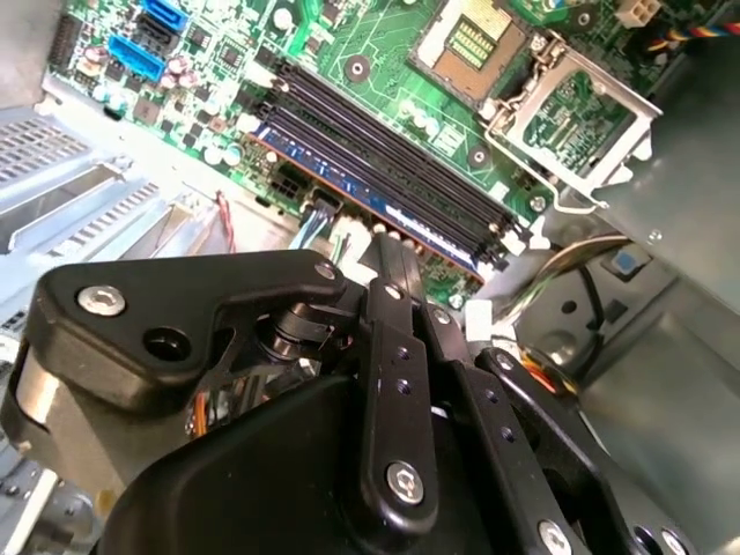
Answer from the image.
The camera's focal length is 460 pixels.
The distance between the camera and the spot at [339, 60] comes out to 21.3 centimetres.
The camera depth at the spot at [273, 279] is 9.7 centimetres.
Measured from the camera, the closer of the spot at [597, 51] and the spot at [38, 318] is the spot at [38, 318].
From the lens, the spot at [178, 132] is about 22.5 centimetres away.
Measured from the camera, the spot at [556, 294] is 28.8 centimetres away.
